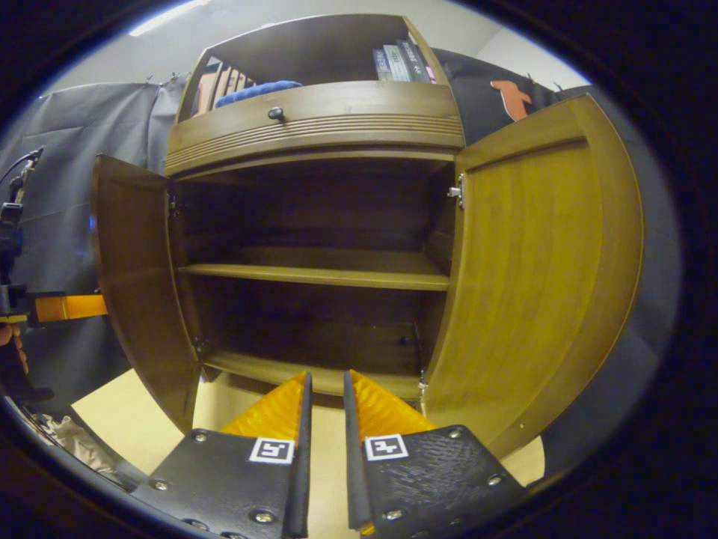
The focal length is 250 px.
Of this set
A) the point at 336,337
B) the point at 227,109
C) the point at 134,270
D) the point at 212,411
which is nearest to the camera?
the point at 134,270

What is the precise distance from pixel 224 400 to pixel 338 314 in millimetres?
434

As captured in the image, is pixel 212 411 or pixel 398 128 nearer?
pixel 398 128

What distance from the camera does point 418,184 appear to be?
20.72 inches

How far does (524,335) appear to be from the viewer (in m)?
0.15

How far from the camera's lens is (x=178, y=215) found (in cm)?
34.8

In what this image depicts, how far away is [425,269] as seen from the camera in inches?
16.21

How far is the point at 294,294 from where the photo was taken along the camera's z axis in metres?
0.71

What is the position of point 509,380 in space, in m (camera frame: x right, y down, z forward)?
(0.133, 0.103, 0.154)

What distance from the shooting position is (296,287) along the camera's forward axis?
697 millimetres

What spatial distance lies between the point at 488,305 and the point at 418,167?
0.888ft

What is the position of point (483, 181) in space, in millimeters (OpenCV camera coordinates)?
(140, -108, 222)

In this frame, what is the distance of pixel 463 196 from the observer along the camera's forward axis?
0.892 feet

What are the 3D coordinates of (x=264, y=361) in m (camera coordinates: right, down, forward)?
(-0.212, 0.241, 0.482)

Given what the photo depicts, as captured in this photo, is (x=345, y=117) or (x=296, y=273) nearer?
(x=345, y=117)

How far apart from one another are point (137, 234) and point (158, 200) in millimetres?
96

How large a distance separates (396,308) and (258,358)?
415 millimetres

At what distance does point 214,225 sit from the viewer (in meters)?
0.46

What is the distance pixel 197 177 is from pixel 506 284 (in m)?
0.49

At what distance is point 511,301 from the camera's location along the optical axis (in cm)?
17.8

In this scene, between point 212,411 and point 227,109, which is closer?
point 227,109

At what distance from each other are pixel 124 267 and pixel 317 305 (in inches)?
21.92

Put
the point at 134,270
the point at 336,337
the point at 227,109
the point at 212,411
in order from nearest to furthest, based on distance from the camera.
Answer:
the point at 134,270 → the point at 227,109 → the point at 212,411 → the point at 336,337
